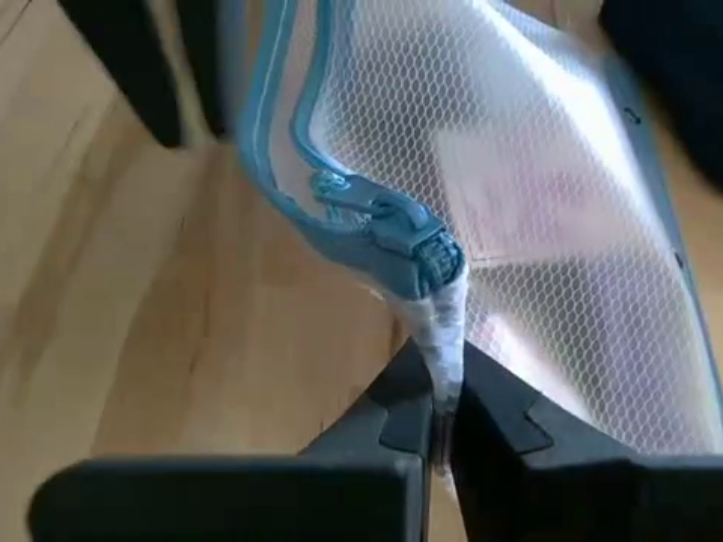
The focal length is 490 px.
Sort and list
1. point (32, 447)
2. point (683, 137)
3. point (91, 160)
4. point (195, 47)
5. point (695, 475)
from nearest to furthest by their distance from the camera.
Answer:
1. point (695, 475)
2. point (195, 47)
3. point (32, 447)
4. point (91, 160)
5. point (683, 137)

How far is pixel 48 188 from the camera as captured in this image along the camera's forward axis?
8.82 inches

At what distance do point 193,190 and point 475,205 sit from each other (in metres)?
0.13

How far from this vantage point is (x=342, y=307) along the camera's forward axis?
0.21 m

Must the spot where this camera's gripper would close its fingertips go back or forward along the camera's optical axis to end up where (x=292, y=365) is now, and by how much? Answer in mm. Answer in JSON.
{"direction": "forward", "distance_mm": 91}

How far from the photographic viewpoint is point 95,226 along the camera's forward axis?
21.8 cm

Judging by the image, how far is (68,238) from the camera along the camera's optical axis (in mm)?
213

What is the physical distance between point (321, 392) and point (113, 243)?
11.0cm

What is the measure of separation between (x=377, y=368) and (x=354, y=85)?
11.7 cm

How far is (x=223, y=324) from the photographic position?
204 mm

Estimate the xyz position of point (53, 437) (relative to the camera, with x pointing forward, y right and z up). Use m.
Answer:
(0.175, -0.107, -0.058)

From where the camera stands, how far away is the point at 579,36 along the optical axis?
1.122 ft

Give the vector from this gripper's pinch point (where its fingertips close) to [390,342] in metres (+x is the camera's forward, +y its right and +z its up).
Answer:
(0.101, -0.005, -0.012)

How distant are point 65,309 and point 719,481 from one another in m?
0.22

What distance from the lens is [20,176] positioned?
0.739 ft

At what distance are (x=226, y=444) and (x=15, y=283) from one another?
107mm

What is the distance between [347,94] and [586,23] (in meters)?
0.26

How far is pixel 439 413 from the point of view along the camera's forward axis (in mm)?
81

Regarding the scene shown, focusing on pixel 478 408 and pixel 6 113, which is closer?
pixel 478 408

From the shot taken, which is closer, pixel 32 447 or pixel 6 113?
pixel 32 447

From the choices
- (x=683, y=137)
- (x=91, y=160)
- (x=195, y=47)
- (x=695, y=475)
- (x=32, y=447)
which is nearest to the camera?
(x=695, y=475)

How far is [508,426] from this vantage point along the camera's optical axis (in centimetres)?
6.4

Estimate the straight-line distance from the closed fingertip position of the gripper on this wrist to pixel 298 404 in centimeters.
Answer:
9.9

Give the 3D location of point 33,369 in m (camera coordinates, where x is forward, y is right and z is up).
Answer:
(0.185, -0.120, -0.036)

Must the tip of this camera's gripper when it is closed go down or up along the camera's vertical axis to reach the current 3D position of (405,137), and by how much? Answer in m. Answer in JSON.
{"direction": "up", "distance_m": 0.075}

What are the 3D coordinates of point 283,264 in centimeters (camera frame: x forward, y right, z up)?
(22.1, -3.4, 0.3)
